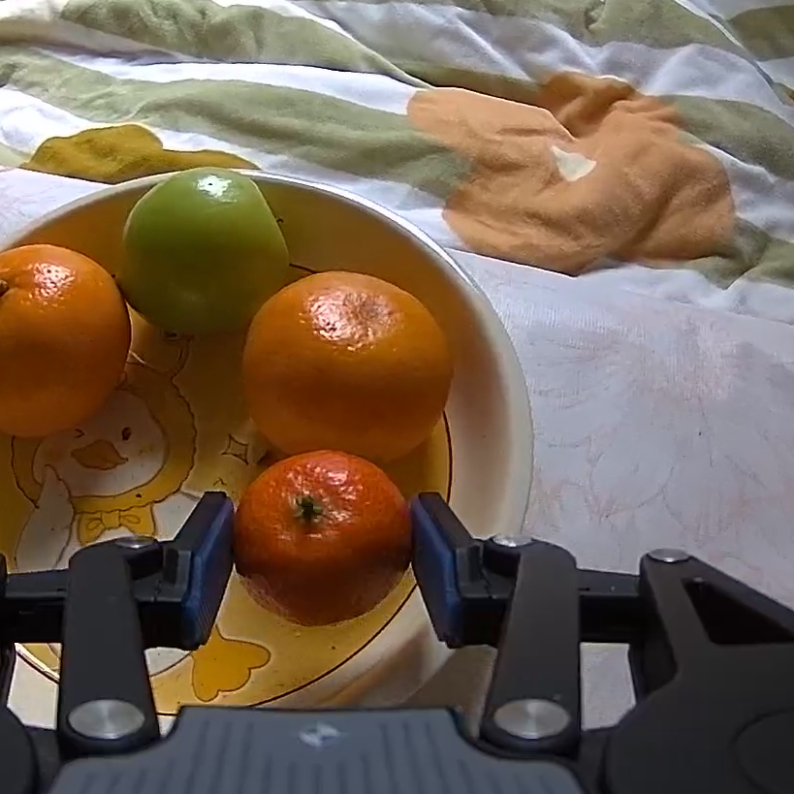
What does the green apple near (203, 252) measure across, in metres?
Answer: 0.052 m
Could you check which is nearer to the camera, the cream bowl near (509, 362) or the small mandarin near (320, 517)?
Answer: the small mandarin
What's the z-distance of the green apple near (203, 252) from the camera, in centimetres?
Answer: 21.5 cm
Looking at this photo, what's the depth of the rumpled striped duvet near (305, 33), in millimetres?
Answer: 665 mm
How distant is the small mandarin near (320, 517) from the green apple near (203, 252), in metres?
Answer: 0.112 m
